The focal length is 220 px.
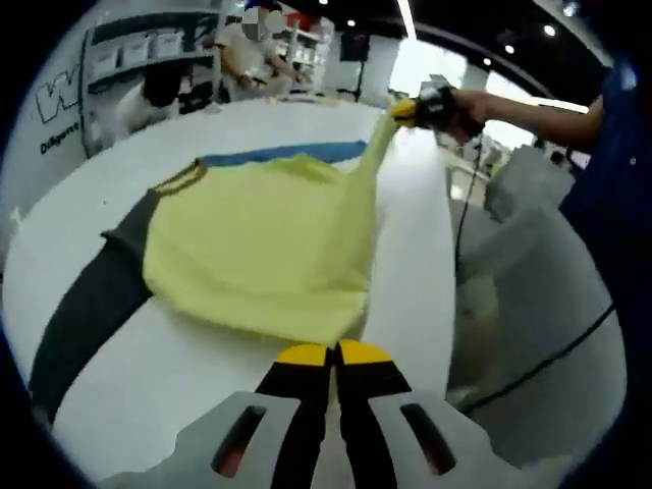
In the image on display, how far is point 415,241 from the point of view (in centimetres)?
17.0

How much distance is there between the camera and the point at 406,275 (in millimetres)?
153

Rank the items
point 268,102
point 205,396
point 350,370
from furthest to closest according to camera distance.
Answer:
1. point 268,102
2. point 205,396
3. point 350,370

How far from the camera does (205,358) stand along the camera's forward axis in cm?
13.1

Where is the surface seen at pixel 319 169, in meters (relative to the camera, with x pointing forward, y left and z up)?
(0.239, 0.014, 0.088)

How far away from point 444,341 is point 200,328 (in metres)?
0.184

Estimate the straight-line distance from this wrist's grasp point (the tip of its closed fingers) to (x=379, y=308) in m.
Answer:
0.040

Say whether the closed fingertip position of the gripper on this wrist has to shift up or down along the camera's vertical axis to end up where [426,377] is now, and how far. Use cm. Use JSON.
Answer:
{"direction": "down", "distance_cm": 3.0}

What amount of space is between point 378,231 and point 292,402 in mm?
151

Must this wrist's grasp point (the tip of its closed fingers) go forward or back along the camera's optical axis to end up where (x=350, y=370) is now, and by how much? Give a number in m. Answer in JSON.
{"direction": "back", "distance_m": 0.045}

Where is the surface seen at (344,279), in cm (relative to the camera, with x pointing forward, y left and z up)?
(14.5, -0.9, -2.3)

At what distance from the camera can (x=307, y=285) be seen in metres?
0.146

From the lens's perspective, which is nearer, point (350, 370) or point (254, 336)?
point (350, 370)

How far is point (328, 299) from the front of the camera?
5.39 inches

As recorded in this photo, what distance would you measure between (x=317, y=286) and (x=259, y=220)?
8.6cm

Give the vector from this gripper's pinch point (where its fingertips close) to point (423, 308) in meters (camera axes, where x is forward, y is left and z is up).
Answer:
(0.010, -0.065, 0.008)

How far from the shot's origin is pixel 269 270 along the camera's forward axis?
0.505 feet

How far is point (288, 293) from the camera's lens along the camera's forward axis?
14.1cm

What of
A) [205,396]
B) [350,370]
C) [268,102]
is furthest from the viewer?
[268,102]

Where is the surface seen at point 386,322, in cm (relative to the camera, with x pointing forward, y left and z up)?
(13.4, -3.6, -5.0)

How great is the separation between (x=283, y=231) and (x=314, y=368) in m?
0.121

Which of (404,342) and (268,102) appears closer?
(404,342)

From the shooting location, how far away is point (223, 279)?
0.143 m

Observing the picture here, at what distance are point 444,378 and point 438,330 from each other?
0.109 feet

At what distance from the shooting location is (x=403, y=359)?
116 mm

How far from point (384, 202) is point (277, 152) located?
204 mm

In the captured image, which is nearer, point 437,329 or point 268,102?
point 437,329
